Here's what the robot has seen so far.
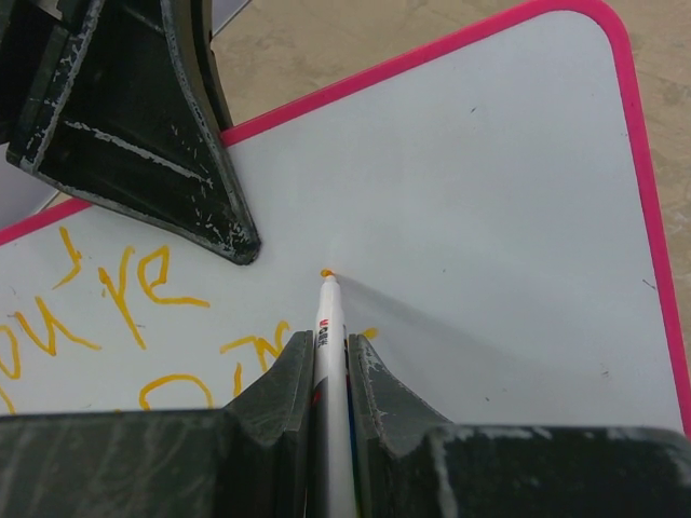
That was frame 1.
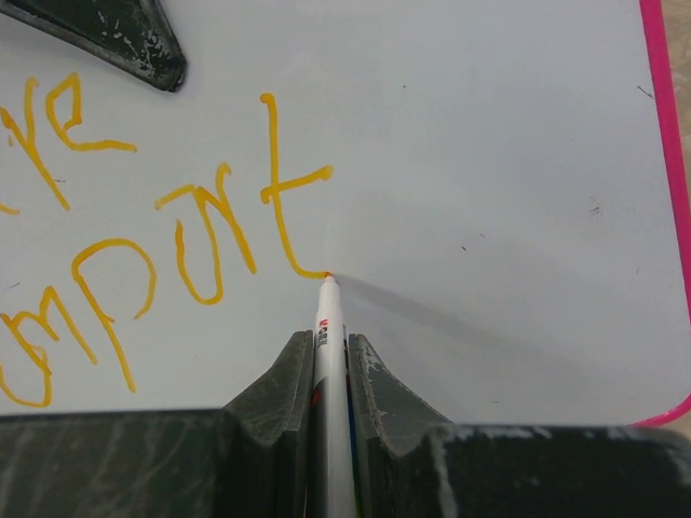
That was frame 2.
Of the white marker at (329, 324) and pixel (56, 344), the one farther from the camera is pixel (56, 344).
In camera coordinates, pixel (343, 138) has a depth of 16.0cm.
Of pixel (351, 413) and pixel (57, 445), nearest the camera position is pixel (57, 445).
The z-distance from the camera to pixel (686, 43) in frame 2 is 30.5cm.
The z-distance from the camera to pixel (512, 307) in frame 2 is 18.8cm.
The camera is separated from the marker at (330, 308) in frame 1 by 15.4cm.
